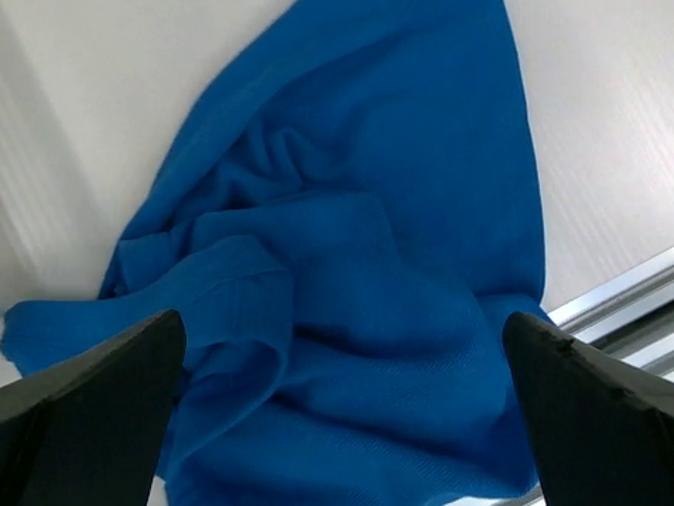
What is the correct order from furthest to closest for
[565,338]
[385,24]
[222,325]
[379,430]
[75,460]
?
1. [385,24]
2. [379,430]
3. [222,325]
4. [565,338]
5. [75,460]

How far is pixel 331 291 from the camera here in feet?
0.81

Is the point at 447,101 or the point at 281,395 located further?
the point at 447,101

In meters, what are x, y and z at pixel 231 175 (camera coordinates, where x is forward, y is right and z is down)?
(0.271, -0.052, -0.038)

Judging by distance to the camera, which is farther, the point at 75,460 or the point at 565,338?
the point at 565,338

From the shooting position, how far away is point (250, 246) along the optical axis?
238 millimetres

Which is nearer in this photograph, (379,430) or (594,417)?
(594,417)

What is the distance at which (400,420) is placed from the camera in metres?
0.25

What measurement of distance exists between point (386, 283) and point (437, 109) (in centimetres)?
9.9

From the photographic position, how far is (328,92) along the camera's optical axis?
0.922ft

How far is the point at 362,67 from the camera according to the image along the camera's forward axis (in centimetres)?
28.1

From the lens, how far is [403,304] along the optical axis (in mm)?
243

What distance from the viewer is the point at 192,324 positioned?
226 mm

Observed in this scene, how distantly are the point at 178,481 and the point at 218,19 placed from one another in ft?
0.77

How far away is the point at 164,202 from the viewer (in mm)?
280

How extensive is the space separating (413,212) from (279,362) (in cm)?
10.7

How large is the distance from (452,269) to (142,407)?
7.00 inches

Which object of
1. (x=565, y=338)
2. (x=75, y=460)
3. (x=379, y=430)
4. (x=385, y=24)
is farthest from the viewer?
(x=385, y=24)

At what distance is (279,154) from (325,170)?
2.4cm

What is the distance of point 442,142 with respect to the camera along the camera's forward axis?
28.1 cm

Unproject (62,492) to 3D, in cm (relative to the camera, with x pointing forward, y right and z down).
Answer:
(9.0, -4.5, 3.9)

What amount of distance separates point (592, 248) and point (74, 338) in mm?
268

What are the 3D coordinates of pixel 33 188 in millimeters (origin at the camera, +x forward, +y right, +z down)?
(301, -164, -35)
